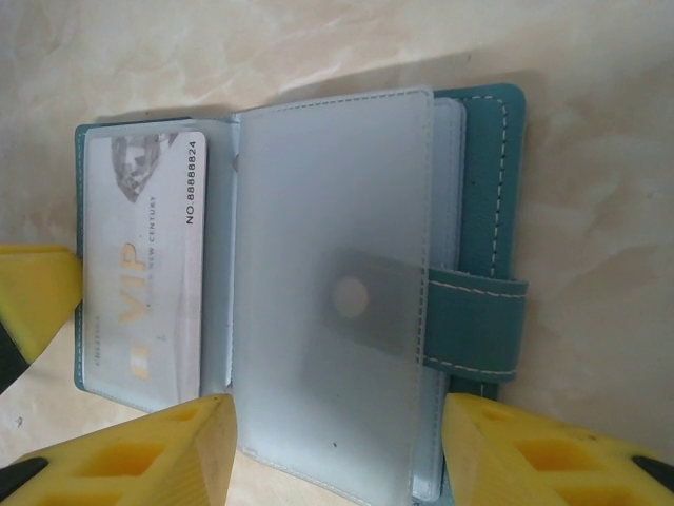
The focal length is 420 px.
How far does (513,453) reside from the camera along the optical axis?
0.065 metres

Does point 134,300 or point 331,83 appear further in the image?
point 134,300

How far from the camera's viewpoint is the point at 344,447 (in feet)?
0.329

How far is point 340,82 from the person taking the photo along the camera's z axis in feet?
0.372

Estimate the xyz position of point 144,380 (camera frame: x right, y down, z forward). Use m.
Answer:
(-0.065, 0.041, 0.139)

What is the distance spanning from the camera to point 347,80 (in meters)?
0.112

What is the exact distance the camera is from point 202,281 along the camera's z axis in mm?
127

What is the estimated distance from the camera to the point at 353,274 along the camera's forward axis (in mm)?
97

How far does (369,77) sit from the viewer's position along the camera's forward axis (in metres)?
0.109

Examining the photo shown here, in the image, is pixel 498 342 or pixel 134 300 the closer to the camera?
pixel 498 342

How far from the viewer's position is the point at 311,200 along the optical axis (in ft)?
0.333

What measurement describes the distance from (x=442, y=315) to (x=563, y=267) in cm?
2.9

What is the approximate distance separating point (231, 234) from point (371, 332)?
5.6cm

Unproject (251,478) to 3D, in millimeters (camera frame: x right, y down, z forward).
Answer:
(-28, 73, 135)

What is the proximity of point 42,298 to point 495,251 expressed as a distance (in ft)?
0.472

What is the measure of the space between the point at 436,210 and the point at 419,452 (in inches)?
2.20

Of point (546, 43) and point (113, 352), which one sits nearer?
point (546, 43)

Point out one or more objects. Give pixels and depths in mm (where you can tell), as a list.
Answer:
- card holder (484, 190): 91 mm
- teal snap strap (474, 322): 89 mm
- white card marked VIP (147, 274): 135 mm
- clear sleeve page (326, 242)
